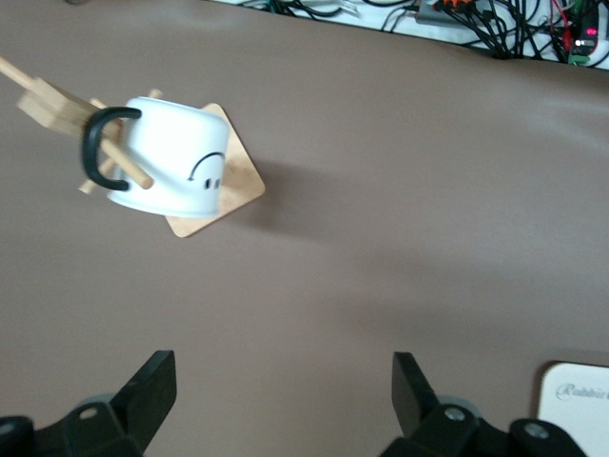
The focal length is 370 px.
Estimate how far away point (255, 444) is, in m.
0.593
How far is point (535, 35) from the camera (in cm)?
56.7
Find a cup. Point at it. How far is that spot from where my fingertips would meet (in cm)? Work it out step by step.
Where the fingertips would meet: at (284, 372), depth ≈ 16.4 cm
Cup: at (176, 142), depth ≈ 29.7 cm
Forward = object depth − fingertip depth = 29.7 − 16.4 = 13.3 cm
Right of the fingertips ≈ -9.6 cm
Down from the fingertips ≈ -13.5 cm
Straight-line distance = √(forward² + right² + down²) = √(13.3² + (-9.6)² + (-13.5)²) = 21.2 cm
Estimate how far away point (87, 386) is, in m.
0.598
